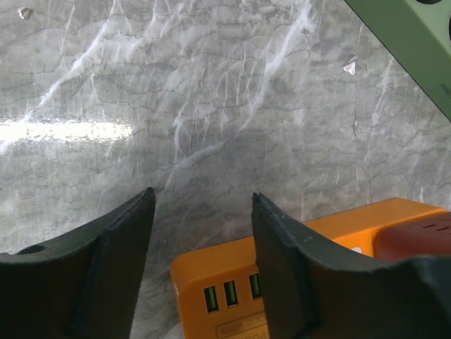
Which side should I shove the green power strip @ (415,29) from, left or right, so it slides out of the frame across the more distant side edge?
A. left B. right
B.
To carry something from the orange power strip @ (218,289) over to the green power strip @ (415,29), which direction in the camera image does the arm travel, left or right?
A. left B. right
B.
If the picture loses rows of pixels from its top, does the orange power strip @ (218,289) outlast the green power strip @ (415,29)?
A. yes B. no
A.
